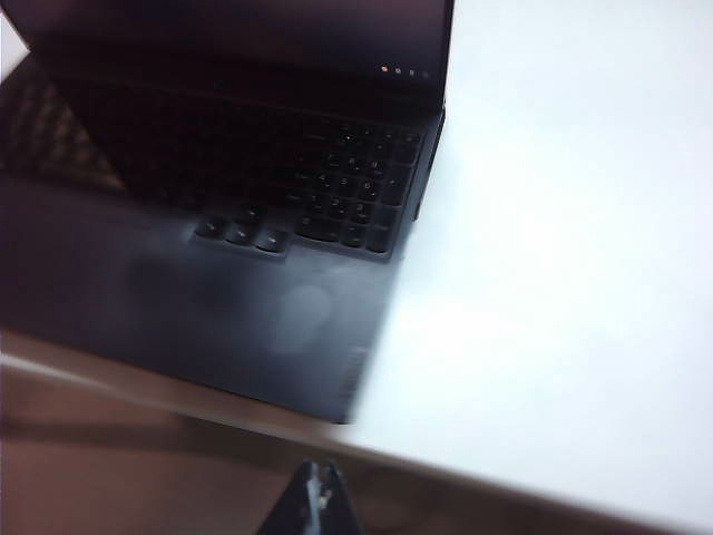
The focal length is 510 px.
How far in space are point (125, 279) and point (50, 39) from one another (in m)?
0.25

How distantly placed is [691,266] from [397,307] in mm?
188

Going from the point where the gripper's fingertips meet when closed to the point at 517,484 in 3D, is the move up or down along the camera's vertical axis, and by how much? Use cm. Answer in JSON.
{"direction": "down", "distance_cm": 7.4}

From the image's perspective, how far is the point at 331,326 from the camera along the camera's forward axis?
0.28 meters

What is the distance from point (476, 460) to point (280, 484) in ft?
2.60

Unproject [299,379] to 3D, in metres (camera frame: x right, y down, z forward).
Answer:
(-0.033, 0.059, 0.265)

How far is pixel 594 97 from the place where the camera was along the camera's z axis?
1.321ft

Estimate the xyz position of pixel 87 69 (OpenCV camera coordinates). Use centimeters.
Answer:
(-22.1, -15.8, 40.9)

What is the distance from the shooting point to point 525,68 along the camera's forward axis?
424mm

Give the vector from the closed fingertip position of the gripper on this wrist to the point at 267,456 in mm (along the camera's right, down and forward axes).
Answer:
(-175, 332, 890)

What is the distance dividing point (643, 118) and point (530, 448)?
0.892ft

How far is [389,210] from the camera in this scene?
32.6 centimetres

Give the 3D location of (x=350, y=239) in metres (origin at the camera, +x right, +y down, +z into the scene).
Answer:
(-0.008, -0.017, 0.313)

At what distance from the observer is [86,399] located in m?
1.05

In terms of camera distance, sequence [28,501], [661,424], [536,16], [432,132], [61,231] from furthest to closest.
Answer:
1. [28,501]
2. [536,16]
3. [432,132]
4. [61,231]
5. [661,424]

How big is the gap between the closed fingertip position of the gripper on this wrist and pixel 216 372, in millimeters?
188

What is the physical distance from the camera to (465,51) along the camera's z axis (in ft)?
1.44

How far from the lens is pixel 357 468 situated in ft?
3.21

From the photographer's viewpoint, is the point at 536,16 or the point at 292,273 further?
the point at 536,16

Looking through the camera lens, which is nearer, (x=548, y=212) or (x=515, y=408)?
(x=515, y=408)

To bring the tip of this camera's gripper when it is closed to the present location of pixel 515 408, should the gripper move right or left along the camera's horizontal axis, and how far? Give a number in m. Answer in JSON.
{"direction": "right", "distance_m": 0.092}

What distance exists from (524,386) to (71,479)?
1.00 metres

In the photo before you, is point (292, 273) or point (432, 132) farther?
point (432, 132)

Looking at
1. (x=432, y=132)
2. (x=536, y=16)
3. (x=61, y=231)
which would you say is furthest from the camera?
(x=536, y=16)

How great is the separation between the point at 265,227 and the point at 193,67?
0.17 meters

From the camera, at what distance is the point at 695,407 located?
0.909 ft

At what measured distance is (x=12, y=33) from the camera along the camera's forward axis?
482 millimetres
